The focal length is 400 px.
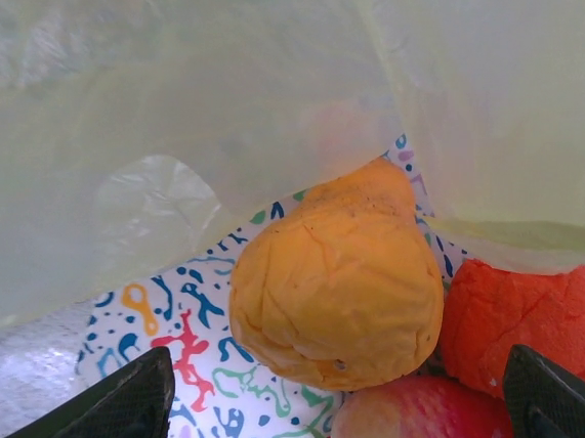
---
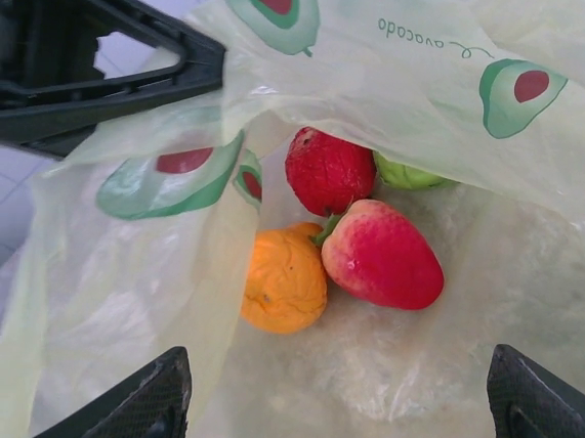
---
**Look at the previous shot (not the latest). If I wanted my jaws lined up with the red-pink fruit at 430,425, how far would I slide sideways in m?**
0.028 m right

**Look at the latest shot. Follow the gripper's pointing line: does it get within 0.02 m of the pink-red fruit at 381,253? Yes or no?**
No

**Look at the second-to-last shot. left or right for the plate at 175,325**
Left

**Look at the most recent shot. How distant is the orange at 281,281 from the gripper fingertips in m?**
0.142 m

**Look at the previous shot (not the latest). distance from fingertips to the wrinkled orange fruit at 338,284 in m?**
0.020 m

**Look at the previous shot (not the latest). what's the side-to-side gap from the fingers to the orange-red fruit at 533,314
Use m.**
0.058 m right

